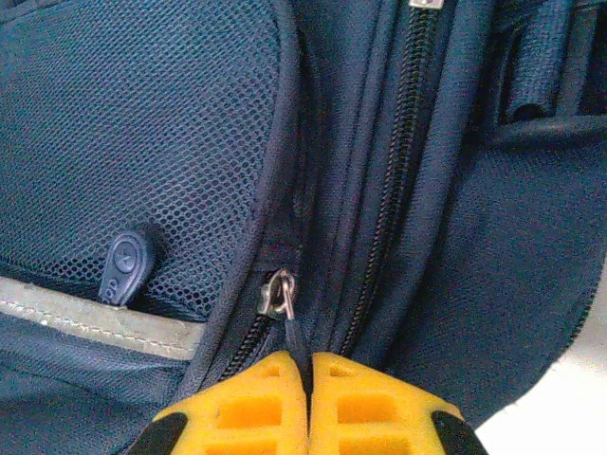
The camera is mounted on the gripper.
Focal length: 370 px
Input: What's the depth to the spot at [396, 405]? I need it in mm. No need to be exact.
Output: Approx. 68 mm
Input: What's the depth to the spot at [3, 231]? I need it in mm. No need to be exact.
Output: Approx. 113 mm
Input: What's the depth to the spot at [271, 115]? I need it in mm. No need to be exact.
Output: Approx. 94 mm
Input: What's the depth to the spot at [296, 347]? I need it in mm. No need to be exact.
Output: Approx. 87 mm
Input: What's the depth to the spot at [201, 310]? I need it in mm. No need to be exact.
Output: Approx. 95 mm
